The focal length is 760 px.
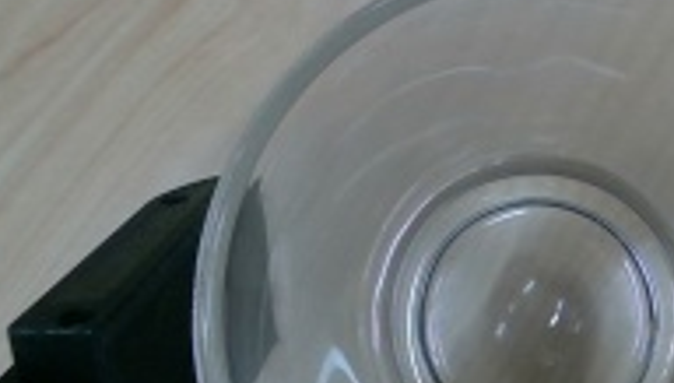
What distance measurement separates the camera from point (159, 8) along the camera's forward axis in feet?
0.721

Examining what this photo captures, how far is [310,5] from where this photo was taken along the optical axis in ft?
0.681

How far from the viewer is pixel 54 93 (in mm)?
224

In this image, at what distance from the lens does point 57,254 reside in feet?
0.701

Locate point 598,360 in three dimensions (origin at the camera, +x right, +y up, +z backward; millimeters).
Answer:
(47, -31, -132)

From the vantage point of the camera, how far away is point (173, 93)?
0.214 m

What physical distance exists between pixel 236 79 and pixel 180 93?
0.052 feet

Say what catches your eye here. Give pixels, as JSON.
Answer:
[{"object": "clear glass", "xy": [570, 286]}]

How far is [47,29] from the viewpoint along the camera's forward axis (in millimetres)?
228

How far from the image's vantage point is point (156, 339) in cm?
7.7

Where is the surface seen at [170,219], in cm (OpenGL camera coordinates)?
(-1.8, -0.3, -8.7)

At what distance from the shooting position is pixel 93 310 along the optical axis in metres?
0.072
